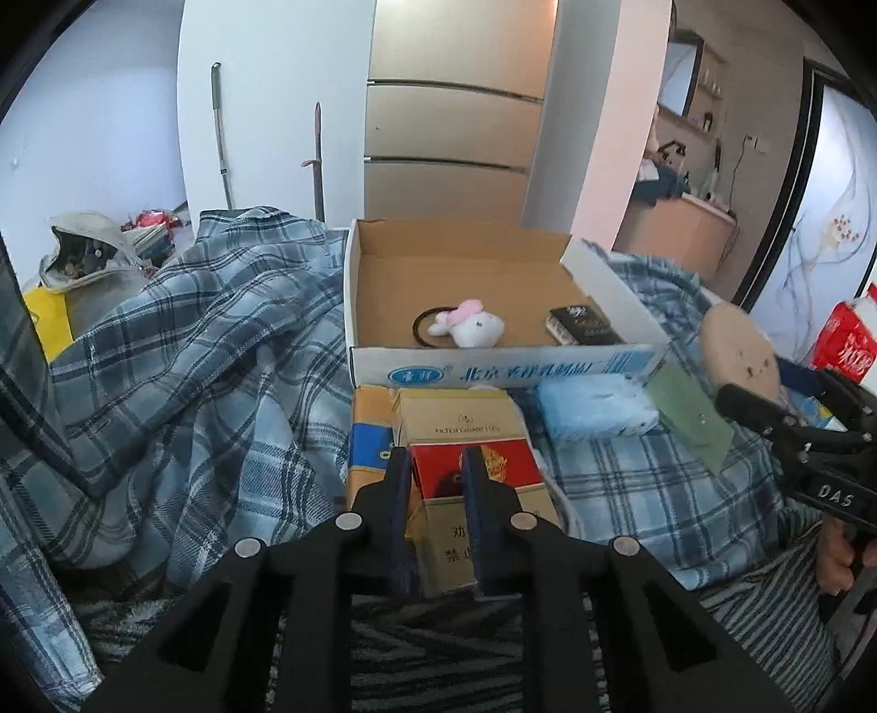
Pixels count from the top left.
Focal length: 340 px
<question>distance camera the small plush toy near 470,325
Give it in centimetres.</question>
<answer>Maybe 22.0 centimetres.</answer>
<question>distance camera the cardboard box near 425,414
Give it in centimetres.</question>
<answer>Maybe 14.5 centimetres.</answer>
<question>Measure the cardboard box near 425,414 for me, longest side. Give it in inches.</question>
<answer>It comes to about 2.3 inches.</answer>
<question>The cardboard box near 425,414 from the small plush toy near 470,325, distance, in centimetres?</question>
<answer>About 9.3 centimetres, straight-line.</answer>
